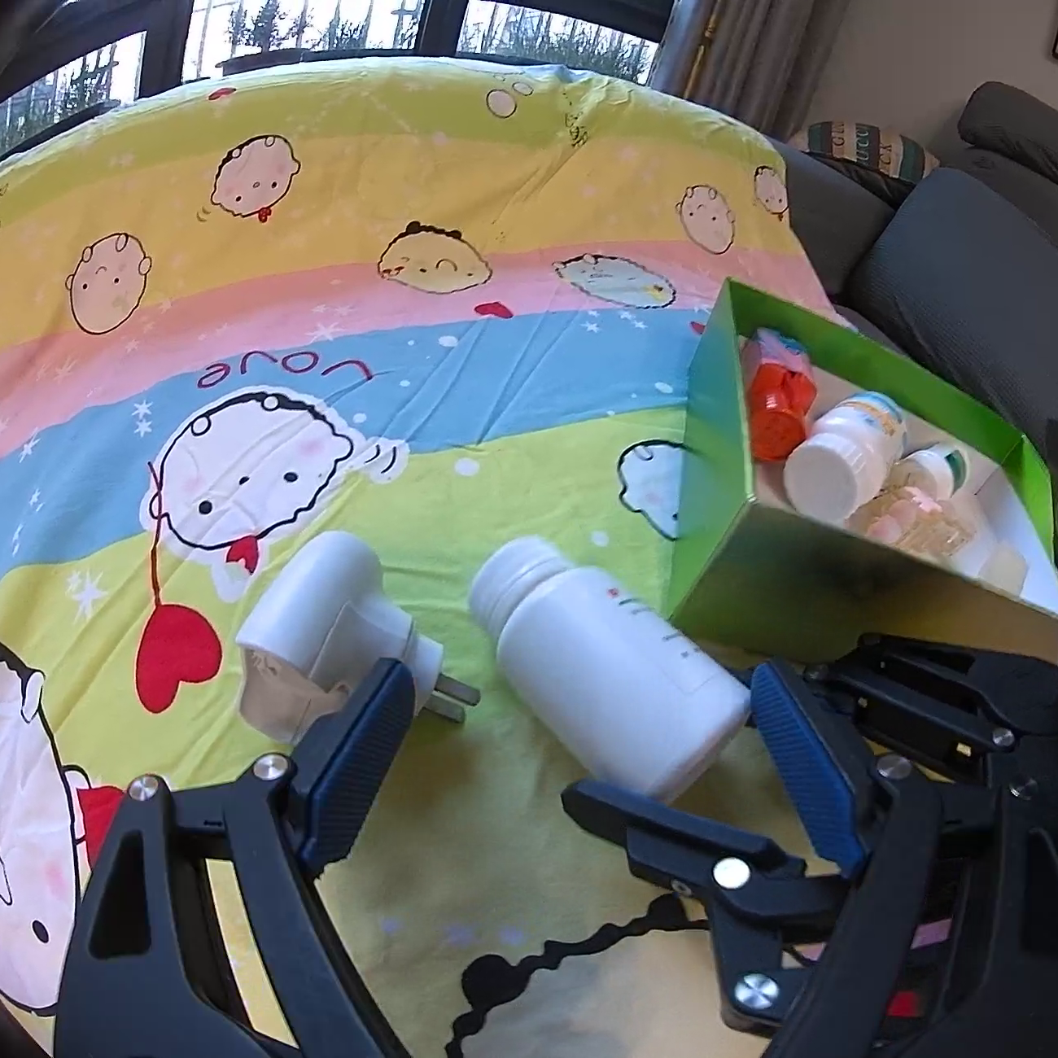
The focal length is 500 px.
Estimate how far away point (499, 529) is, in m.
0.20
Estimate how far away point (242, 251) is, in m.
0.27
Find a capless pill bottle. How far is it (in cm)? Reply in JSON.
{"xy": [617, 664], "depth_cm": 11.9}
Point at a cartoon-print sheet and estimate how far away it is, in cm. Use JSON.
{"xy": [344, 326], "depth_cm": 27.0}
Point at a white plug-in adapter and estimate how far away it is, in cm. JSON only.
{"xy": [336, 627], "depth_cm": 11.0}
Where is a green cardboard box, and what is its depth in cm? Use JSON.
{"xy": [751, 530], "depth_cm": 13.7}
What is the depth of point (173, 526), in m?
0.16
